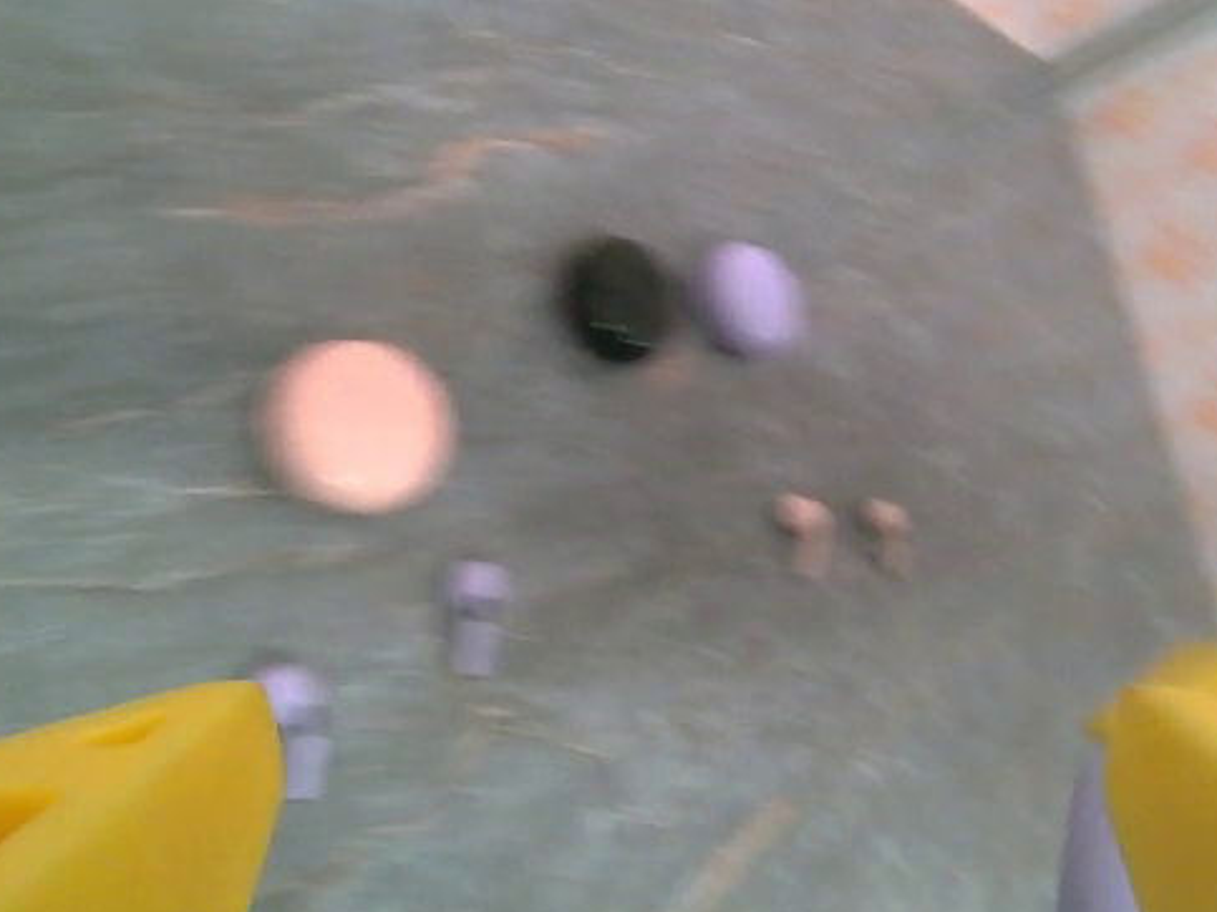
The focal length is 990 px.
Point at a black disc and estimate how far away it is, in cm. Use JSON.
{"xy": [618, 298], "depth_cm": 35.9}
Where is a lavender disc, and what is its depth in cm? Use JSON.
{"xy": [752, 298], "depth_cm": 41.6}
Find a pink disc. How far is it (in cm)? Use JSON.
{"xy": [356, 421], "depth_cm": 26.9}
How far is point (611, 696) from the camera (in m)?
0.33
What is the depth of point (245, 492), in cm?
26.2
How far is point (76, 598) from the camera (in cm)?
22.7
